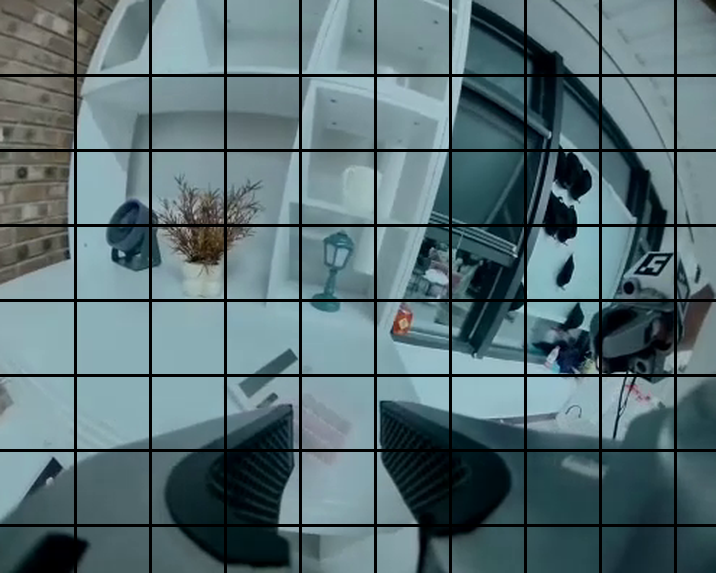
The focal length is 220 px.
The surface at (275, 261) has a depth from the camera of 44.4 cm.
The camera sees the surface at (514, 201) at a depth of 121.2 cm.
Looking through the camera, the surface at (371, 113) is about 43.2 cm away.
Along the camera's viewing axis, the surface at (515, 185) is 119.3 cm out.
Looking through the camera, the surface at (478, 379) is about 121.2 cm away.
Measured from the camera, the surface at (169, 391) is 19.8 cm away.
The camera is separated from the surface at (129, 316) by 27.6 cm.
